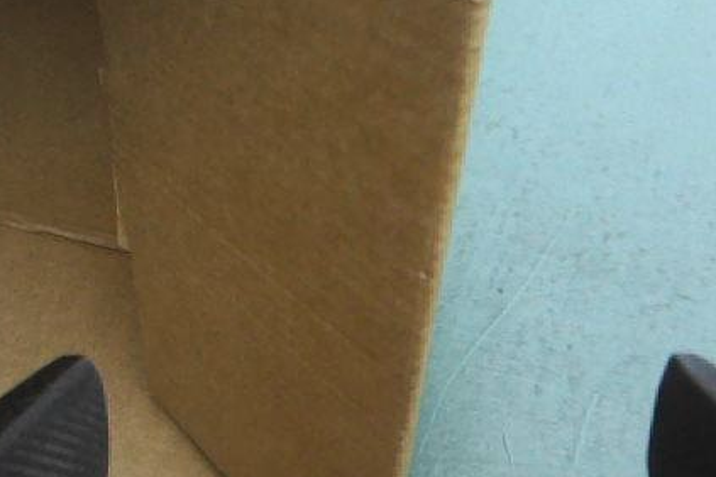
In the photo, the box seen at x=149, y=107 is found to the left of the gripper.
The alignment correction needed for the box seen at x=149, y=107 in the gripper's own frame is 0.050 meters to the left and 0.025 meters up.
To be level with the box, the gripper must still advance 0.080 meters.
